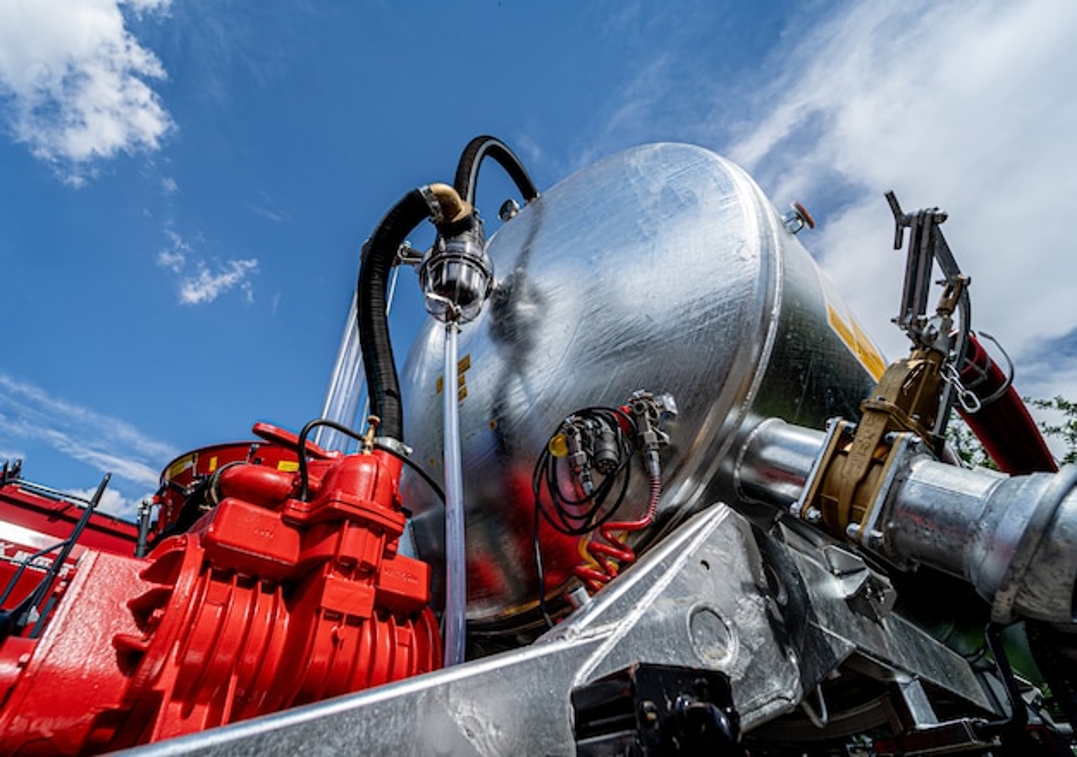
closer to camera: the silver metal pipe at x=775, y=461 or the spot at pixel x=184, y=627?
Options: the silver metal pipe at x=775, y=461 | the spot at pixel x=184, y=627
the spot at pixel x=184, y=627
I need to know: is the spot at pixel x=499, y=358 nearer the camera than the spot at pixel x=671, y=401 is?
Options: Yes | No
No
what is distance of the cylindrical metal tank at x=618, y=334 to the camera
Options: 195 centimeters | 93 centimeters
195 centimeters
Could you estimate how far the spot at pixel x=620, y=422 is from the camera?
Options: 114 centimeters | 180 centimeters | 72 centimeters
180 centimeters
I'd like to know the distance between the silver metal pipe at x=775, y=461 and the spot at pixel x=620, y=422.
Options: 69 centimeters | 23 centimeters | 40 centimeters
40 centimeters
